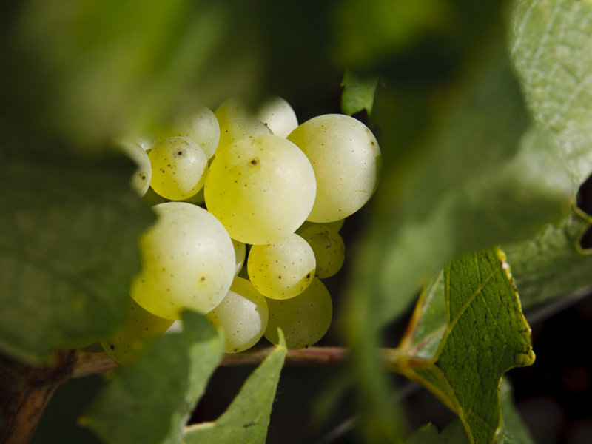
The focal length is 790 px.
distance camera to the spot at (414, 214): 5.6 centimeters
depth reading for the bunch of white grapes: 10.1 centimeters
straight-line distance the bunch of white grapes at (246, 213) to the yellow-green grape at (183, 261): 1.1 centimeters
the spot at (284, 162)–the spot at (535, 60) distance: 4.5 centimeters
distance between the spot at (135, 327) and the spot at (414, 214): 6.0 centimeters
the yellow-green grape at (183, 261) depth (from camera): 9.4 centimeters
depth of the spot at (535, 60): 11.9 centimeters
